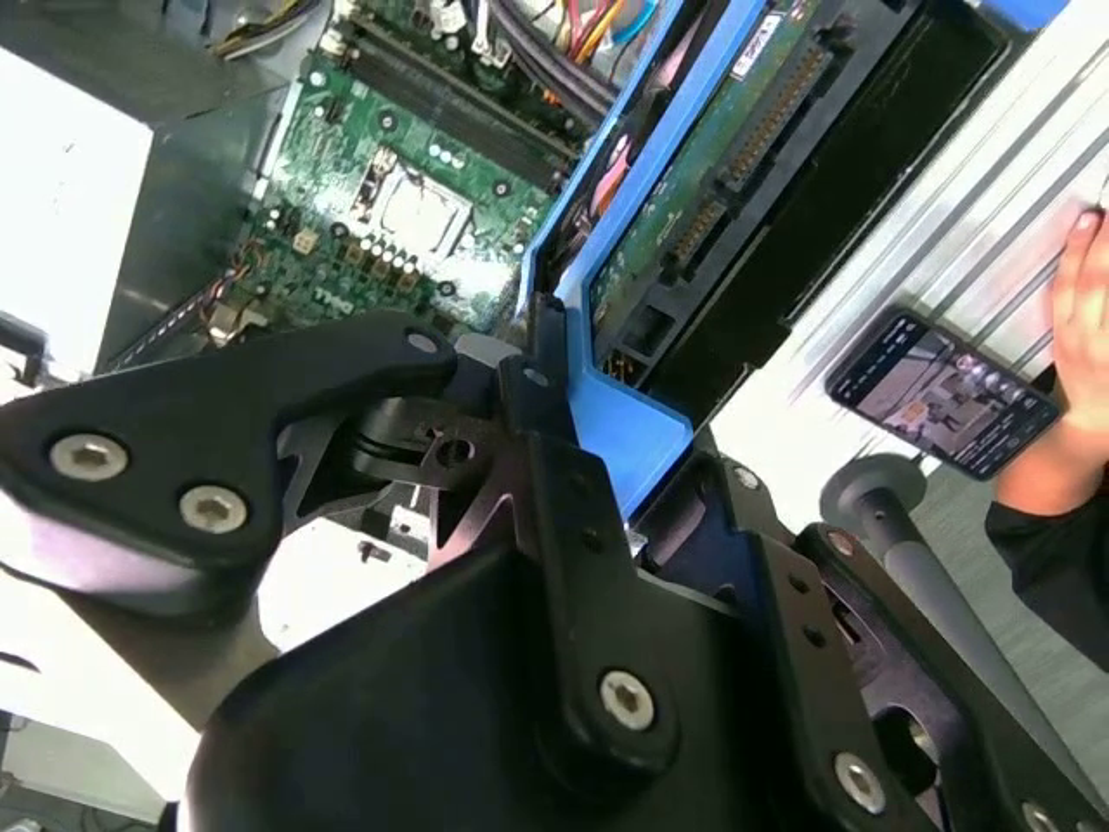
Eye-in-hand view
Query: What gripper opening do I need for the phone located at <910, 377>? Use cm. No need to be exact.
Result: Roughly 8 centimetres.
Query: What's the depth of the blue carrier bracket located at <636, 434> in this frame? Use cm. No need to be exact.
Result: 13 centimetres, roughly.
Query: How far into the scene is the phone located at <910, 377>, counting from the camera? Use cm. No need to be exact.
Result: About 47 centimetres from the camera.
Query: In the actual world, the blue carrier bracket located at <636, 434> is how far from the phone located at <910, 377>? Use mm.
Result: 415 millimetres
